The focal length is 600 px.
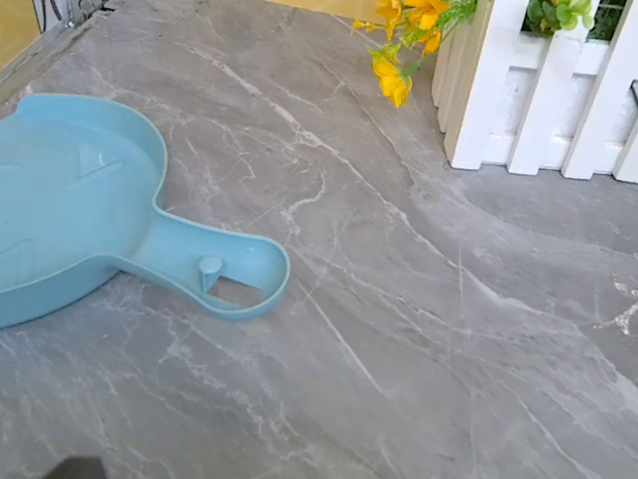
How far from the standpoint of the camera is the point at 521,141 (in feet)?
1.12

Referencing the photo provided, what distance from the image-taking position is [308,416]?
0.788 ft

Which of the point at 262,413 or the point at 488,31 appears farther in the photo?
the point at 488,31

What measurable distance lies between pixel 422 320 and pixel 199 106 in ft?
0.64

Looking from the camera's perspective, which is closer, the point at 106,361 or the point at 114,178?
the point at 106,361

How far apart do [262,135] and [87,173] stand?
0.321 ft

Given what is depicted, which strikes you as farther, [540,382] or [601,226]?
[601,226]

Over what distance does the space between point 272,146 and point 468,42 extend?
4.99 inches

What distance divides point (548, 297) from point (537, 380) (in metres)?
0.05

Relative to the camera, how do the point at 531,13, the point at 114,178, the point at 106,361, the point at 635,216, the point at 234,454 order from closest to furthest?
the point at 234,454 → the point at 106,361 → the point at 531,13 → the point at 114,178 → the point at 635,216

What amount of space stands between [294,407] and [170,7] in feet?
1.12

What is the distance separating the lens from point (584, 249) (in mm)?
317

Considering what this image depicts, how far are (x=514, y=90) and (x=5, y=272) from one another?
10.37 inches

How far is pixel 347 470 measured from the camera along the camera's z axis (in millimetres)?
228

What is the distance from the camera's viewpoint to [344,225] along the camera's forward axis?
0.31 m

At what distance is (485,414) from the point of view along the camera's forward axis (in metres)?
0.24

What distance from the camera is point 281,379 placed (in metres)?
0.25

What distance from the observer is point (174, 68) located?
1.332ft

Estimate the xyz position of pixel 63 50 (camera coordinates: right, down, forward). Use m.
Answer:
(-0.168, -0.120, 0.408)

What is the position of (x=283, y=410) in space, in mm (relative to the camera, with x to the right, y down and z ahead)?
(-12, 59, 242)

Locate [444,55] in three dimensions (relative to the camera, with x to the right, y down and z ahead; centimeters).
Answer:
(8.3, -11.4, 37.6)

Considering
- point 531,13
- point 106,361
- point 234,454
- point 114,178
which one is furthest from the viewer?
point 114,178

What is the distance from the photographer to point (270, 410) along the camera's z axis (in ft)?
0.79
